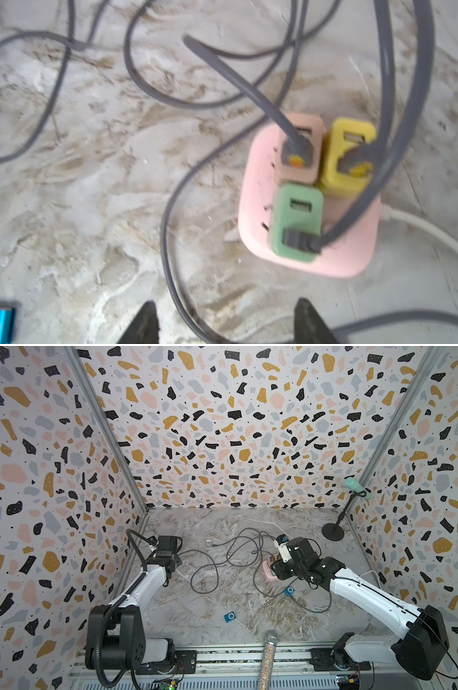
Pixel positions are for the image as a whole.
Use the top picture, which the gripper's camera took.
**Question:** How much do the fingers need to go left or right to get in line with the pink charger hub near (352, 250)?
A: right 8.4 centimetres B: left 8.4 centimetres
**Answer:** A

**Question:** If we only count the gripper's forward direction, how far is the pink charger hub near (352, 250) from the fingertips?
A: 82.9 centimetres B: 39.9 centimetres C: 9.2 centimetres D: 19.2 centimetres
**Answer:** C

